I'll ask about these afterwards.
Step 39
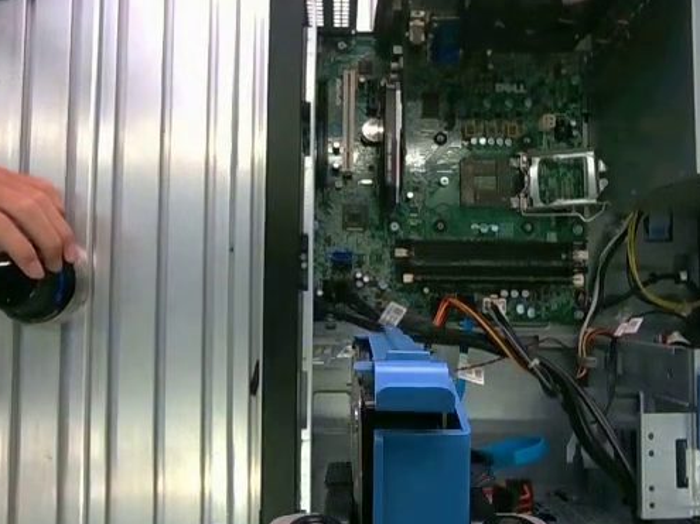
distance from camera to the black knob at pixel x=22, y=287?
The black knob at pixel x=22, y=287 sits about 16.9 inches away.
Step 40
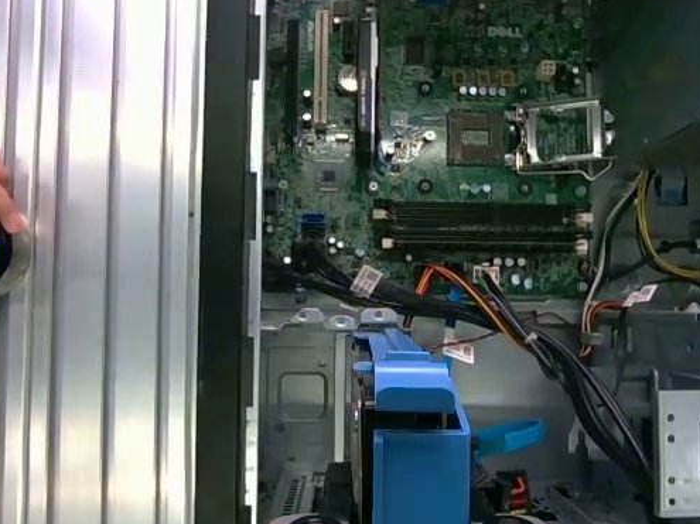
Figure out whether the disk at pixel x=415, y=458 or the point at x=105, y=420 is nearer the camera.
Should be the disk at pixel x=415, y=458.
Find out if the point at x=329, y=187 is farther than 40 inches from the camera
no
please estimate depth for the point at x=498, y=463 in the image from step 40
16.5 inches or so.
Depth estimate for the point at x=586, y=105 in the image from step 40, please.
15.8 inches from the camera.
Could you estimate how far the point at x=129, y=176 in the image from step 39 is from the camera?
Depth: 19.3 inches.
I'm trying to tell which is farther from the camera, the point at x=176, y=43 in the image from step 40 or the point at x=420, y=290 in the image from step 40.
That would be the point at x=176, y=43 in the image from step 40.
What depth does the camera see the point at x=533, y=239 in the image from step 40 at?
It's 16.0 inches away.
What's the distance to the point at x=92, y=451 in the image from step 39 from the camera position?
I'd estimate 18.5 inches.
